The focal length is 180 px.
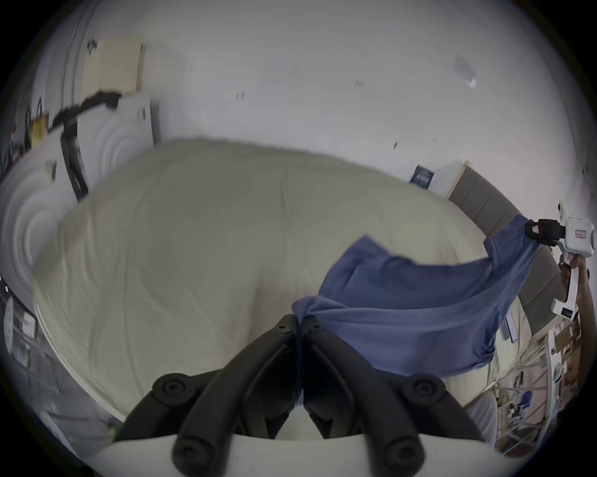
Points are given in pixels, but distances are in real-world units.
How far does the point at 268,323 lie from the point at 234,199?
401mm

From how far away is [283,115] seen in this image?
2.769 ft

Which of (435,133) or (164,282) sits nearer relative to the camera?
(164,282)

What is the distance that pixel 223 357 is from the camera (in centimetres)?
22.2

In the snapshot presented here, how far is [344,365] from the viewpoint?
0.058 meters

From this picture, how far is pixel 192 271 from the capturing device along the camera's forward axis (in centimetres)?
32.2

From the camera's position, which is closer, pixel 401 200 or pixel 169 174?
pixel 169 174

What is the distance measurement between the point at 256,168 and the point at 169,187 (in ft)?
1.278

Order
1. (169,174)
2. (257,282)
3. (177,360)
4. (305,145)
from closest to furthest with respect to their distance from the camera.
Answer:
(177,360) < (257,282) < (169,174) < (305,145)

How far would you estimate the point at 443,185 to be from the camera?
3.394 feet

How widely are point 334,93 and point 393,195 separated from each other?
2.131 ft

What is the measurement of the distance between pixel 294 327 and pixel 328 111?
42.08 inches

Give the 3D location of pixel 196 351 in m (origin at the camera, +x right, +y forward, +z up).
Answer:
(-0.164, 0.216, -0.182)

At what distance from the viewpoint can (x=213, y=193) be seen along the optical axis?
1.785 ft

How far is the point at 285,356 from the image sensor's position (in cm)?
7.7

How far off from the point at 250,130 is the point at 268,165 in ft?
1.089

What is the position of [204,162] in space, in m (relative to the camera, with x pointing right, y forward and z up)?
(-0.466, 0.739, 0.376)

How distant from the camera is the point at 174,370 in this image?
0.181m

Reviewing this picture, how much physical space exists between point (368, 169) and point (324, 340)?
1.162 metres

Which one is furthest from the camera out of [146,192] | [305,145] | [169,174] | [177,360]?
[305,145]

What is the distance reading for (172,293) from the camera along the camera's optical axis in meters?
0.276

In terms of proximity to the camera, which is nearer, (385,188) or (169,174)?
(169,174)

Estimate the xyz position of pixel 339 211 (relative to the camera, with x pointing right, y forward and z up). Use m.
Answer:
(0.137, 0.587, 0.096)
